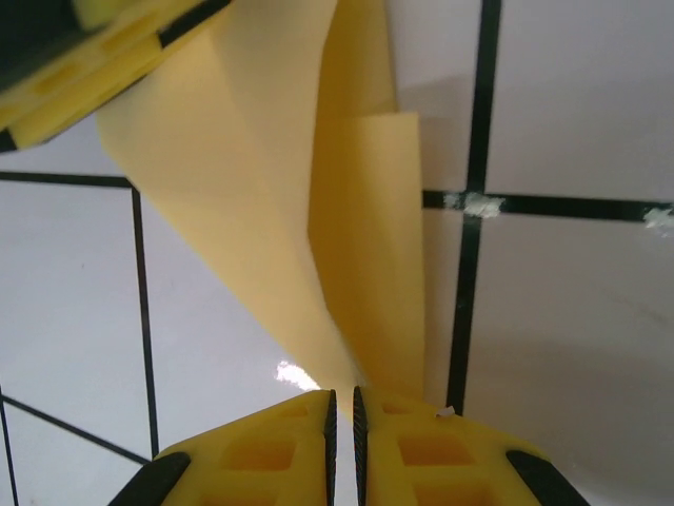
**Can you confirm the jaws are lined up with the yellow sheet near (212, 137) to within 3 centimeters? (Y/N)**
N

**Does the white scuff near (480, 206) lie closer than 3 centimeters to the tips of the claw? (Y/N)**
N

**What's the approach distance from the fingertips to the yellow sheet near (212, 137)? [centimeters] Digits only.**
4.6

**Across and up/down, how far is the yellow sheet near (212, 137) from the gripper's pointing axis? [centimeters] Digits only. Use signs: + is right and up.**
[-3.6, 5.1]

